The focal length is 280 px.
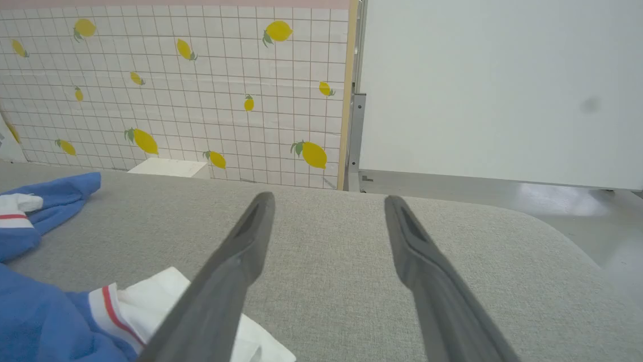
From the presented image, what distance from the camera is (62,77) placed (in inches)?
34.28

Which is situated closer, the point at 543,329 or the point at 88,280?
the point at 543,329

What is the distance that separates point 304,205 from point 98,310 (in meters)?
0.23

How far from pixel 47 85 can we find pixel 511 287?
133.2 cm

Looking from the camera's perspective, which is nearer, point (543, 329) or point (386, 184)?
point (543, 329)

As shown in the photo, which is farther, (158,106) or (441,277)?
(158,106)

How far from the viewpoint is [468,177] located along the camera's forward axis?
1.09 meters

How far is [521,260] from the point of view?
0.29 m

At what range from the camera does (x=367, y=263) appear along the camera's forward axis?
0.28m

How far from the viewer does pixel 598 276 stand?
27.0 centimetres

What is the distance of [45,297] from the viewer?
0.574 feet

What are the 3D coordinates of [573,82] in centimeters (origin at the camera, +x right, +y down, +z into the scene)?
(80.8, -31.6, 86.9)

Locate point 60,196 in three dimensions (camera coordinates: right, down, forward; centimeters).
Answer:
(-31.2, 1.8, 32.3)

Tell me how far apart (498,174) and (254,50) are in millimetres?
962

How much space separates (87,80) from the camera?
0.87 metres

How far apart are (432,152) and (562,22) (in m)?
0.53

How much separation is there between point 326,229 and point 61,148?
1.21 m

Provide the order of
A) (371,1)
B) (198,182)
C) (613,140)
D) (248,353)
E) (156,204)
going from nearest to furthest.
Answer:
1. (248,353)
2. (156,204)
3. (198,182)
4. (371,1)
5. (613,140)

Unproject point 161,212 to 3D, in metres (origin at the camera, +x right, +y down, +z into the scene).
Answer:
(-0.192, 0.038, 0.335)

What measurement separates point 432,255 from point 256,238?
2.17 inches

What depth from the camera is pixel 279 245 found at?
0.963ft

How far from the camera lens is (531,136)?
3.175ft

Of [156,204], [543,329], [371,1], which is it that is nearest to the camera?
[543,329]
